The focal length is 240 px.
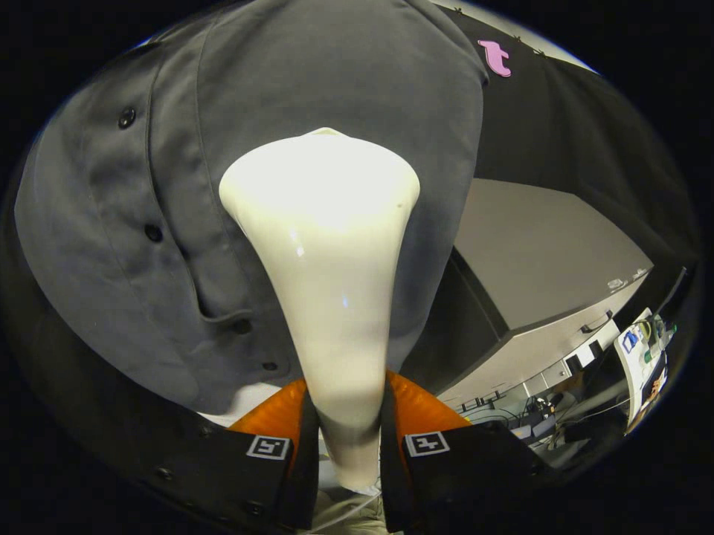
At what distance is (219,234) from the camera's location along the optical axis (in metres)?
0.143

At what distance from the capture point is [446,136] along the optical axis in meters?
0.131

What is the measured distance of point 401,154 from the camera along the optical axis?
136 mm

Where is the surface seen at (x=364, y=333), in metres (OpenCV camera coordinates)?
(0.004, 0.035, 0.108)

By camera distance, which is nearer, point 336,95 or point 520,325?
point 336,95

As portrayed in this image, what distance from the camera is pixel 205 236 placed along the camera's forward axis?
0.141m

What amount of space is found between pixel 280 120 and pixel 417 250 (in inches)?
5.59

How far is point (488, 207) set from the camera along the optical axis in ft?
0.990

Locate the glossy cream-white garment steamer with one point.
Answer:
(322,223)

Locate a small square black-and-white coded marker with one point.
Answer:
(268,447)

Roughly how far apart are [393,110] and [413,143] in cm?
2.9

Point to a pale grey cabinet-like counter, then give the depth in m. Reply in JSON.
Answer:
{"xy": [535, 253], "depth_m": 0.216}

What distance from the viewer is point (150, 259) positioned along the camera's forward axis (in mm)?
134

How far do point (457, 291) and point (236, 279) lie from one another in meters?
0.199

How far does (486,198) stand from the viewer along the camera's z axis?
326mm

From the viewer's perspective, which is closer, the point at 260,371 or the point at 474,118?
the point at 474,118

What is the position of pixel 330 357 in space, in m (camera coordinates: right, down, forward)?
(-0.012, 0.048, 0.104)

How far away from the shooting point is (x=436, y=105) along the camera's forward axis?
116 millimetres

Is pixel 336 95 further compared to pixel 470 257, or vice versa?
pixel 470 257

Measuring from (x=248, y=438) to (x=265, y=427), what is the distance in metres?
0.016
